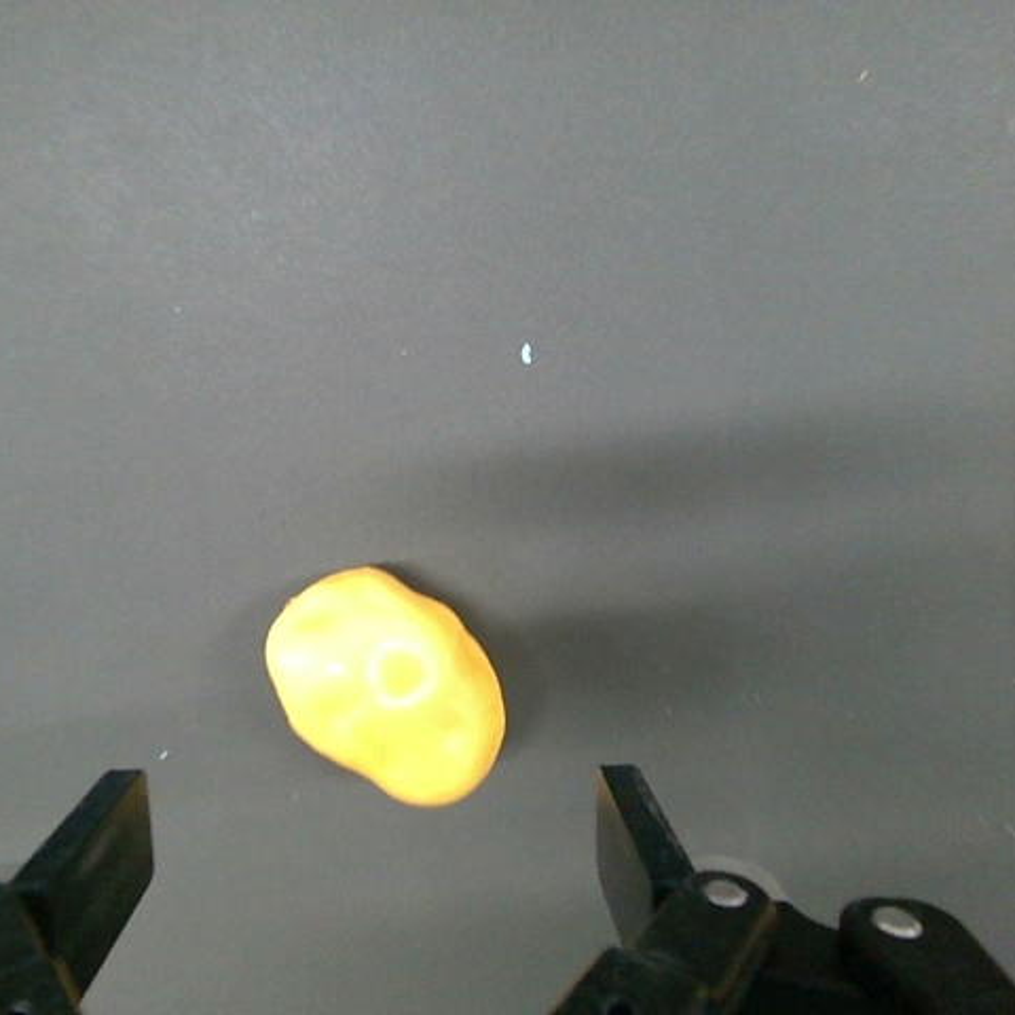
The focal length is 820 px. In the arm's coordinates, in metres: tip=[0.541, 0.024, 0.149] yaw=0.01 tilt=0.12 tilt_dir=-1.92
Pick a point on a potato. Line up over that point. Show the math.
Potato: at (383, 681)
Spot straight below the gripper: (412, 626)
Gap right in the picture ≈ -0.009 m
Gap up in the picture ≈ -0.016 m
Picture right, in the arm's axes = (cos(yaw), sin(yaw)) = (cos(0.01), sin(0.01)) = (1.000, 0.010)
Picture up, in the arm's axes = (-sin(yaw), cos(yaw)) = (-0.010, 1.000)
Move = gap right * picture right + gap up * picture up = -0.009 * (1.000, 0.010) + (-0.016) * (-0.010, 1.000) = (-0.009, -0.016) m
Goal = tip + move = (0.541, 0.024) + (-0.009, -0.016) = (0.532, 0.008) m
Distance to move = sqrt((-0.009)^2 + (-0.016)^2) = 0.018 m
Lined up before moving (within 0.02 m)? 0.018 < 0.02, so yes
